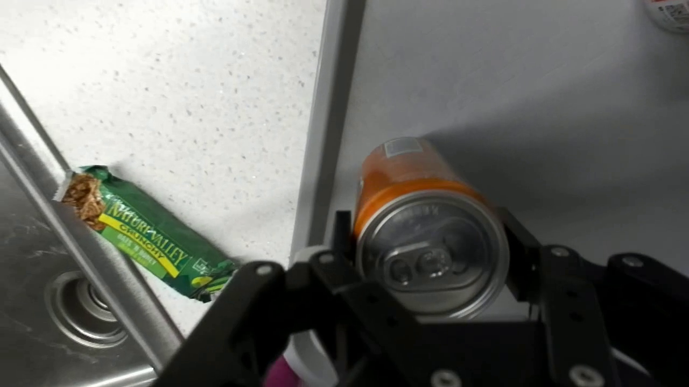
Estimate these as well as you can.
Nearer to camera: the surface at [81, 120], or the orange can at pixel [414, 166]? The orange can at pixel [414, 166] is closer to the camera.
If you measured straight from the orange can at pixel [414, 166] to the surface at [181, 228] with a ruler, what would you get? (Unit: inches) I'd say 8 inches.
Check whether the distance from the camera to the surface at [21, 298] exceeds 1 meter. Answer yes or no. no
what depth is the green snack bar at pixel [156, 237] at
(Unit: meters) 0.27 meters, roughly.
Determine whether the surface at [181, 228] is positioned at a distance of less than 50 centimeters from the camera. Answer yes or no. yes
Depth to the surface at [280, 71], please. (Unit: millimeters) I'd say 250 millimeters.
